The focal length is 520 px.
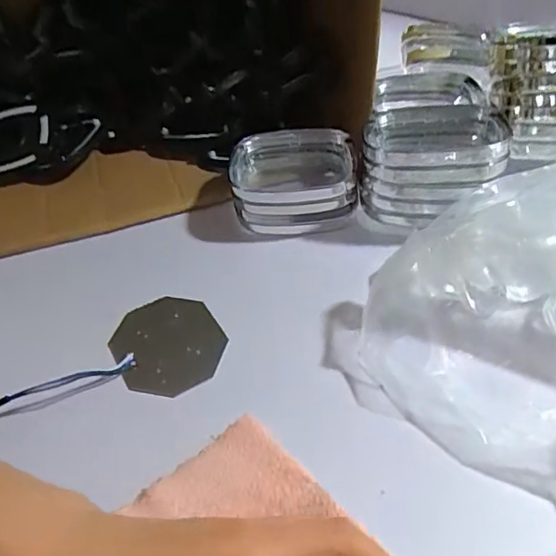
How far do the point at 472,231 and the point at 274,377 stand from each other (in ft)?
0.564

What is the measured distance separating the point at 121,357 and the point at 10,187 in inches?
11.38

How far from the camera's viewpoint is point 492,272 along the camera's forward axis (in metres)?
0.386

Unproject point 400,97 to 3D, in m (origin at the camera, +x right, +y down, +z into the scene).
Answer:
(0.142, -0.210, 0.609)

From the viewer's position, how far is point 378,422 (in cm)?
34.3

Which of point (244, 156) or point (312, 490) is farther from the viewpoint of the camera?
point (244, 156)

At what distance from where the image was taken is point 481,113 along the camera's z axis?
465 millimetres

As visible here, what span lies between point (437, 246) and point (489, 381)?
9.9 cm

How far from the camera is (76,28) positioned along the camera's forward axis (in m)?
0.635

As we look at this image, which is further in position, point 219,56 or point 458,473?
point 219,56

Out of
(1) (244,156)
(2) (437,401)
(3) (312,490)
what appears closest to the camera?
(3) (312,490)

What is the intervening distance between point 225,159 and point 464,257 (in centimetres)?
28.6

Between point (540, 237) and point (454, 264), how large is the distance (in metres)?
0.059

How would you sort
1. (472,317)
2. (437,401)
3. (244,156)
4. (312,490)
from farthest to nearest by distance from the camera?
(244,156) → (472,317) → (437,401) → (312,490)

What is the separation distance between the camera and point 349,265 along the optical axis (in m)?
0.450

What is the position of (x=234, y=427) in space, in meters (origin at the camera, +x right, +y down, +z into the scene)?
(-0.028, 0.097, 0.340)

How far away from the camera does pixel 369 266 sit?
0.445 m

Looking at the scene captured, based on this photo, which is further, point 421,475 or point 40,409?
point 40,409

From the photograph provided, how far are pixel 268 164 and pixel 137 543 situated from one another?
1.262 feet

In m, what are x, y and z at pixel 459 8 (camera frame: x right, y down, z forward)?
(0.300, -0.446, 0.870)

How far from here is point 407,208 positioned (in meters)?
0.448

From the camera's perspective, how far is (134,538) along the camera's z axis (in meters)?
0.228

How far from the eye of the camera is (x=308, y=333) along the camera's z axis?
400mm
